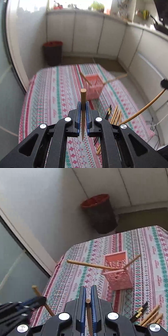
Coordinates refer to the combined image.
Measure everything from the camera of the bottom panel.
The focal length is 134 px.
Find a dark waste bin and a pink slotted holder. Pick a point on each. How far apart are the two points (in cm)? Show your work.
Dark waste bin: at (100, 213), depth ≈ 105.2 cm
Pink slotted holder: at (118, 273), depth ≈ 36.8 cm
Offset across the image ≈ 40.7 cm
Depth offset = 105.2 − 36.8 = 68.4 cm
Distance = √(offset across the image² + depth offset²) = √(40.7² + 68.4²) = 79.6 cm
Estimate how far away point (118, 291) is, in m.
0.423
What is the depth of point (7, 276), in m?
0.464
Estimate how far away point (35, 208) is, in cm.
72.2
